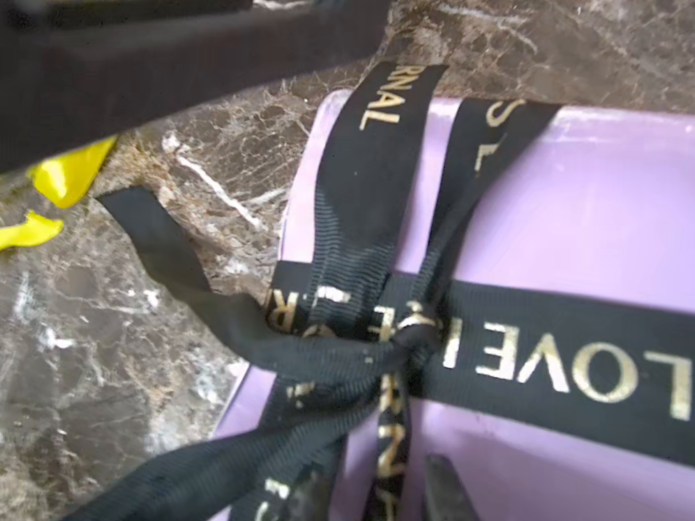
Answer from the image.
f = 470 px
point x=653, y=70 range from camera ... 17.8 cm
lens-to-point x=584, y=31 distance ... 19.5 cm
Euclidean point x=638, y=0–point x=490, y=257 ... 16.3 cm
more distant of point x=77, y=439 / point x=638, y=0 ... Point x=77, y=439
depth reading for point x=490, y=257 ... 10.6 cm
